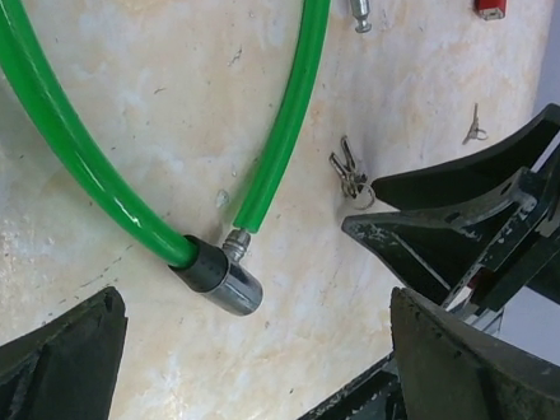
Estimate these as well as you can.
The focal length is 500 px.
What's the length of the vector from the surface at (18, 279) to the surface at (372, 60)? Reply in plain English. Just about 24.9 centimeters.
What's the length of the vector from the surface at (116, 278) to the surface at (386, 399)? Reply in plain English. Just about 34.8 centimeters.
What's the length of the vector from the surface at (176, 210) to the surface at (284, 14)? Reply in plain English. Just about 11.2 centimeters.
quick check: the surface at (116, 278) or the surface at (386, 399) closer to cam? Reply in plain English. The surface at (116, 278), it seems.
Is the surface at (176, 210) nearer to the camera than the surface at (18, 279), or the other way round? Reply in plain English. I'd say the surface at (18, 279).
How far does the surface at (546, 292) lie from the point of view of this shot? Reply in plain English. The depth is 26.7 centimeters.
